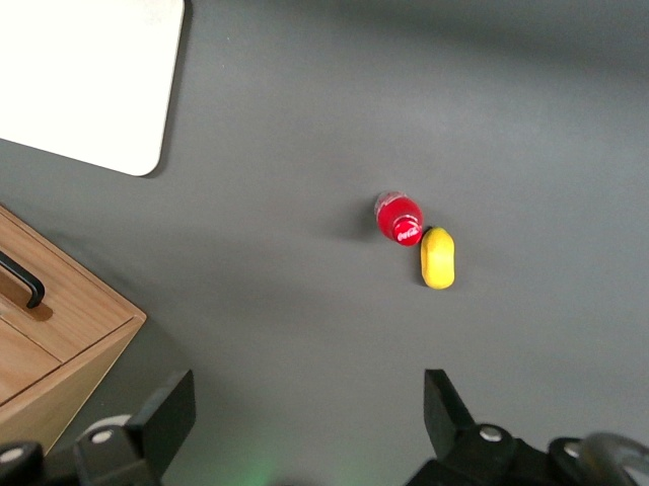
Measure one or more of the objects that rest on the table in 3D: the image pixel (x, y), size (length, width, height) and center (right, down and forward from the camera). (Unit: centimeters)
- red Coca-Cola bottle: [399, 217], [4.4, 4.1, 17.8], [8.1, -3.8, 45.5] cm

